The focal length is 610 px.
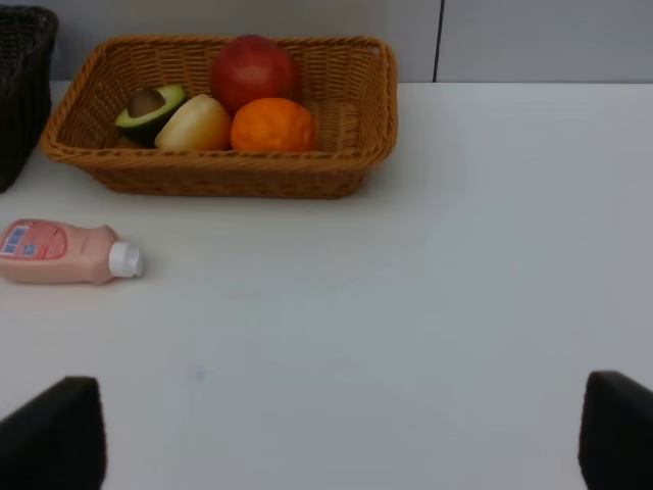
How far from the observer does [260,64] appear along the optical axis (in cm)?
53.9

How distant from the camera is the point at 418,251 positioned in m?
0.502

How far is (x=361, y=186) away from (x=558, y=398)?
0.815 ft

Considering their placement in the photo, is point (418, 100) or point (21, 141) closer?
point (21, 141)

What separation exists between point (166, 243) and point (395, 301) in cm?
20.0

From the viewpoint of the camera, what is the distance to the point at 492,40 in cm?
62.4

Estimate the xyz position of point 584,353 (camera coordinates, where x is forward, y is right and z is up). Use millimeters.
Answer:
(430, 179, -72)

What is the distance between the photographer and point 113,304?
48.0cm

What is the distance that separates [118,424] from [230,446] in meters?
0.078

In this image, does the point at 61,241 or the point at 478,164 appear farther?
the point at 478,164

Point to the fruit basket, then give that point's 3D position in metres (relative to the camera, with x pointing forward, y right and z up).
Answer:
(219, 169), at (0.490, -0.084, 0.064)

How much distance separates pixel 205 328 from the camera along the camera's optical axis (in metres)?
0.461

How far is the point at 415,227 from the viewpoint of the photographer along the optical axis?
52.2cm

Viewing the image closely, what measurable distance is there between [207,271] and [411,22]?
0.325m

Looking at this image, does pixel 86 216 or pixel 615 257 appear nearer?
pixel 615 257

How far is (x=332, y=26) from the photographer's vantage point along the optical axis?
62.3 centimetres

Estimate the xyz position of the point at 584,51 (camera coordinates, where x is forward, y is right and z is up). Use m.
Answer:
(0.626, 0.261, 0.200)

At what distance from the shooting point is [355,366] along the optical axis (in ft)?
1.416
